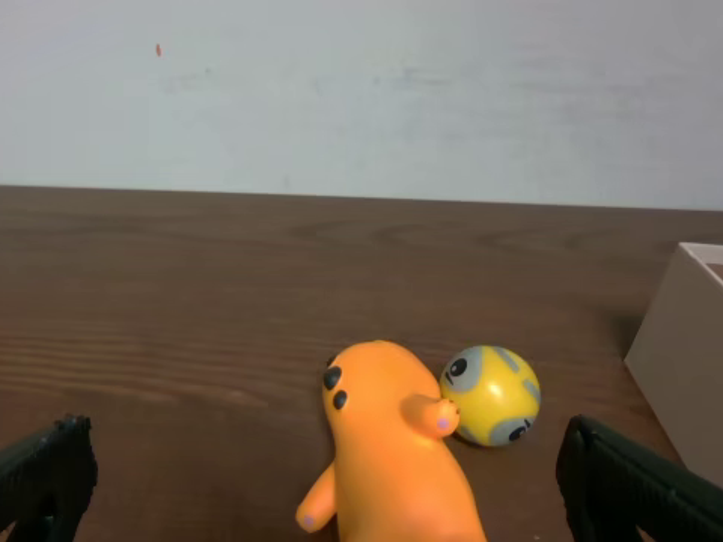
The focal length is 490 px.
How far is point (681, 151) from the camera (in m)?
0.572
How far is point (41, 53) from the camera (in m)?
0.532
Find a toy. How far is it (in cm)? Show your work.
Pixel: (488, 378)
Edges: (472, 348), (512, 440)
Size in the image = sqrt((512 - 472)^2 + (440 - 348)^2) = 100 px
Physical size: about 5.7 cm
Distance from the camera = focal length * physical size / size in the image = 490 * 5.7 / 100 = 27.9 cm
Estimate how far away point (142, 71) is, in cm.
54.0
